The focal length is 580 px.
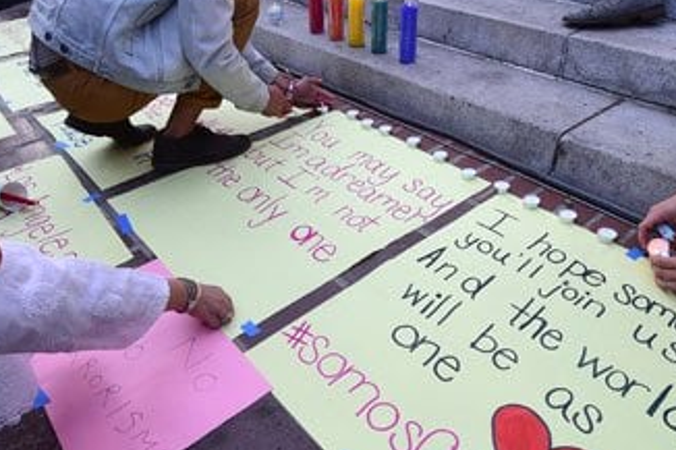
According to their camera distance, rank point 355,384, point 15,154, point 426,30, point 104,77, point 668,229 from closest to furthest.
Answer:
point 355,384
point 668,229
point 104,77
point 15,154
point 426,30

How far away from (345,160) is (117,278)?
120 centimetres

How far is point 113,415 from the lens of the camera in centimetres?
129

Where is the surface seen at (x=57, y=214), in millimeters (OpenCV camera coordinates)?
(-954, -36, 1992)

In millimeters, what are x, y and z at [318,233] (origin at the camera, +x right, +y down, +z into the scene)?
(-60, 26, 1808)

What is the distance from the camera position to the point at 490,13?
2.61 metres

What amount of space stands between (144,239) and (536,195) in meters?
1.29

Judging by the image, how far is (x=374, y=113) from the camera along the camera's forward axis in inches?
101

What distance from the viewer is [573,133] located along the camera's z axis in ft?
6.45

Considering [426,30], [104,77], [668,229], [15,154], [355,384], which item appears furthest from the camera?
[426,30]

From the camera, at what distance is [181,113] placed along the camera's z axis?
7.25 ft

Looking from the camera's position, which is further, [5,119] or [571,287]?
[5,119]

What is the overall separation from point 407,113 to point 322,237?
0.95 m

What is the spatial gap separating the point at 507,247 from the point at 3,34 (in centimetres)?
373

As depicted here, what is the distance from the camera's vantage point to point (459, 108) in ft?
7.48

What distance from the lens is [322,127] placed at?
7.99ft

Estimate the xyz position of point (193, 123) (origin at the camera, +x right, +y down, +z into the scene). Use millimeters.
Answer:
(-557, -395, 2258)

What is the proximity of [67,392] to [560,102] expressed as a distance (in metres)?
1.91

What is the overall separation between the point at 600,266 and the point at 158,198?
1465 millimetres

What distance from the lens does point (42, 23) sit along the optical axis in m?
1.93

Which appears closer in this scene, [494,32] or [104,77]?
[104,77]

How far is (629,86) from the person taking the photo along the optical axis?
217cm
